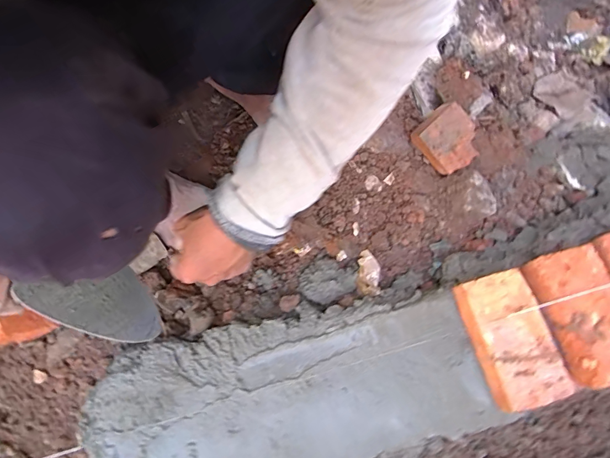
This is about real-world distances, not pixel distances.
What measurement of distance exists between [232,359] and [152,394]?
0.104 m

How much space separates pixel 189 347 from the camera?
48.7cm

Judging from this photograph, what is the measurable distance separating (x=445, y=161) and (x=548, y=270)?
0.700 ft

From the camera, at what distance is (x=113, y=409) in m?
0.456

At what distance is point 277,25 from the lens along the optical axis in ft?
1.268

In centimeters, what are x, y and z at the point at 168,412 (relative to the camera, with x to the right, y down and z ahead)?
(-16.7, 22.3, 46.2)

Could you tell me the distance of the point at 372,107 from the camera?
0.273 metres

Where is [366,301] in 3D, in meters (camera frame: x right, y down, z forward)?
(0.082, 0.096, 0.505)

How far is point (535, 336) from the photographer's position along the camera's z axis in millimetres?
454

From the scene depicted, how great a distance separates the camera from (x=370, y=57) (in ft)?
0.800

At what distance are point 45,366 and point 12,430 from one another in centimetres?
9.0

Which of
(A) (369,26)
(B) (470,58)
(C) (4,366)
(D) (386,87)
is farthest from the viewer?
(B) (470,58)

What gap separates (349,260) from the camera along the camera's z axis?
1.835ft

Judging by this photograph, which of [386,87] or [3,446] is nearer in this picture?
[386,87]

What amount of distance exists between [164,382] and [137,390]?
0.032 m

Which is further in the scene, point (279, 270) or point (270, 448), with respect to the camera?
point (279, 270)

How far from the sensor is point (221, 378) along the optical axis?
47.5 cm

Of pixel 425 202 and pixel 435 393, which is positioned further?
pixel 425 202

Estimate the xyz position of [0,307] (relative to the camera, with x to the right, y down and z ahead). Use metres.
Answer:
(-0.324, 0.083, 0.404)

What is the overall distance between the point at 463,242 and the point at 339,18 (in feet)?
1.460

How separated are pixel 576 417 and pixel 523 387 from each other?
6.43 inches

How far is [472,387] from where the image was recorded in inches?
18.55

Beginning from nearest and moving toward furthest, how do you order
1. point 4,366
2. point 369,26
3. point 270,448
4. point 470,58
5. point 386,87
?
1. point 369,26
2. point 386,87
3. point 270,448
4. point 4,366
5. point 470,58
